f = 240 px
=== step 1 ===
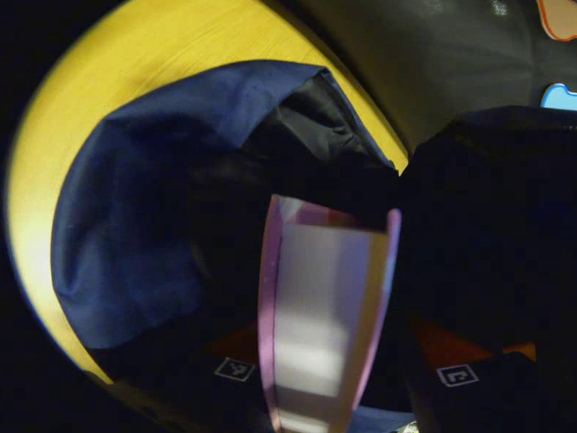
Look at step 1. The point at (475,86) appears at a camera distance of 219mm.
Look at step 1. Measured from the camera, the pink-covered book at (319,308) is 55mm away.
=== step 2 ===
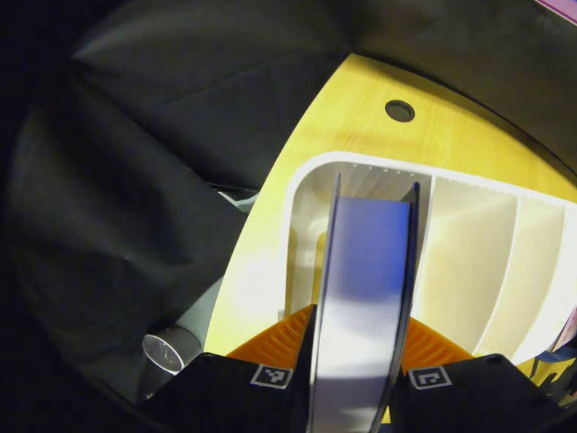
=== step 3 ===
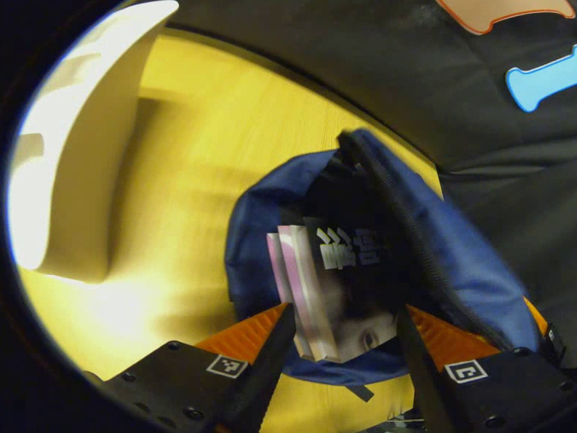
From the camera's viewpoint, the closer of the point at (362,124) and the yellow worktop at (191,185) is the yellow worktop at (191,185).
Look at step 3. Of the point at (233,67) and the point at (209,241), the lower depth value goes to the point at (209,241).
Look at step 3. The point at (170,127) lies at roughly 270mm from the camera.
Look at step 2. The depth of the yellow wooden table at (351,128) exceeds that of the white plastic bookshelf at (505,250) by 228mm.
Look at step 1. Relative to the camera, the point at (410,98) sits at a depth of 321mm.
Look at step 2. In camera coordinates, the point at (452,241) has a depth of 207mm.
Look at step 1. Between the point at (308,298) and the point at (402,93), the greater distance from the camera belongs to the point at (402,93).
